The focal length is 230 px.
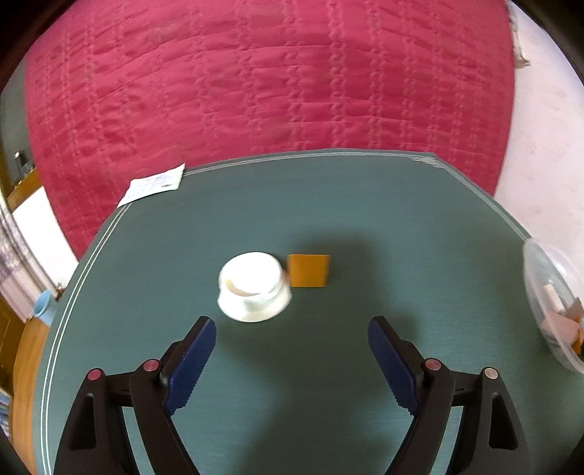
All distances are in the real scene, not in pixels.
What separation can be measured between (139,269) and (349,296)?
0.774 feet

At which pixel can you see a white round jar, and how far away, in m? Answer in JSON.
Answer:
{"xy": [254, 289], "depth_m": 0.171}

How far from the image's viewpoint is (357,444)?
0.10 metres

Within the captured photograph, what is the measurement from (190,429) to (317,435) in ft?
0.29

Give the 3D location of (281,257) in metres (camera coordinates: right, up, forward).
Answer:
(-0.012, 0.001, 0.230)

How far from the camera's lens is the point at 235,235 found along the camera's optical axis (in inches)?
10.21

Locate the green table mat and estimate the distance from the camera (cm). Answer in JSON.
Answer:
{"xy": [329, 205], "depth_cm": 29.7}

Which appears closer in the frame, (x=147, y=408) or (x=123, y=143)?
(x=147, y=408)

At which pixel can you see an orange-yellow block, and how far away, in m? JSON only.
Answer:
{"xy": [309, 270], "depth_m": 0.184}

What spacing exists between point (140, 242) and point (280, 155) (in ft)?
1.07

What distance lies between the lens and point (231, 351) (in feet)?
0.52

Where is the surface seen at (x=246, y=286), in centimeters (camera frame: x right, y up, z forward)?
(-3.7, -2.2, 17.3)

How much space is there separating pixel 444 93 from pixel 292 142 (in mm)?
479

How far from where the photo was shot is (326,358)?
0.15m

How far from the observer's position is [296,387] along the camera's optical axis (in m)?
0.14

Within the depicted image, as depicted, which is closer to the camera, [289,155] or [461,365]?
[461,365]

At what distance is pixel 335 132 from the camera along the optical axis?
0.47m

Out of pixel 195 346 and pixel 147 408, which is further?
pixel 195 346

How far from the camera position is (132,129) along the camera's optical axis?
1.198ft

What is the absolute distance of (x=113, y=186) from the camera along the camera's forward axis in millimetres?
434
